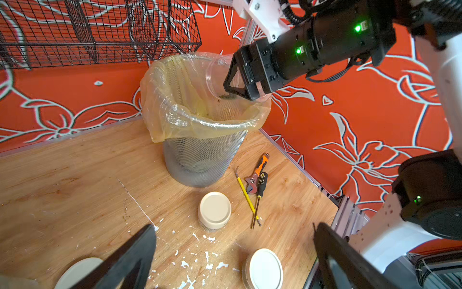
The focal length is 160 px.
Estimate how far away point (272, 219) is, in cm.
52.0
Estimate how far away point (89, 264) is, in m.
0.321
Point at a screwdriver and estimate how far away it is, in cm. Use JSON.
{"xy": [263, 176], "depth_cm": 59.0}
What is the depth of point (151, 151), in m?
0.539
